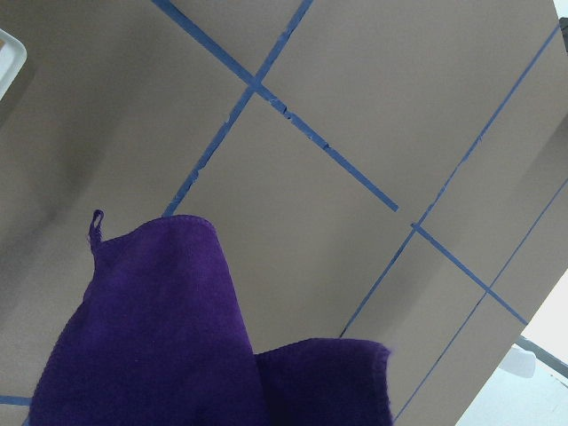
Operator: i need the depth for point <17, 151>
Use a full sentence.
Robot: The camera sees point <17, 151> at a depth of 12.8 in.
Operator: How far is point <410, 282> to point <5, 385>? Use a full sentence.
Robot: A straight line from point <410, 282> to point <5, 385> would be 22.7 in long.
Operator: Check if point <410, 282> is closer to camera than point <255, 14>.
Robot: no
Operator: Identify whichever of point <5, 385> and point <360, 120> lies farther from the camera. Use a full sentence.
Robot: Between point <5, 385> and point <360, 120>, the one lying at greater depth is point <360, 120>.
